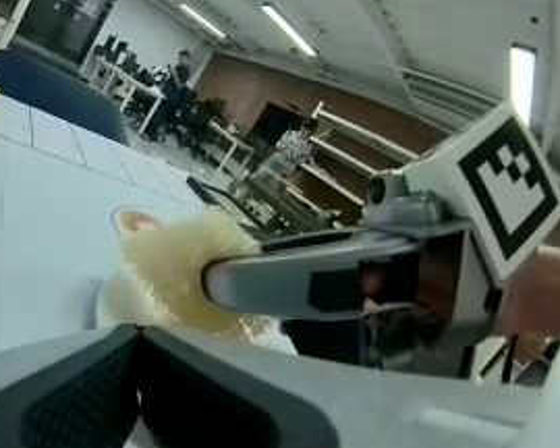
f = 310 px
Input: I'd like the distance from the camera to the surface at (135, 175). Report lengths in inches. Tell me briefly.
Output: Looks like 15.4 in.
Input: I'd like the distance from the camera to the surface at (278, 245). Report lengths in inches. Tell me briefly.
Output: Looks like 8.5 in.
Input: I'd like the distance from the camera to the surface at (332, 260). Report lengths in inches. Tell me briefly.
Output: Looks like 6.2 in.
Input: I'd like the distance from the camera to the surface at (61, 77). Report lengths in inches. Tell me briefly.
Output: Looks like 15.9 in.
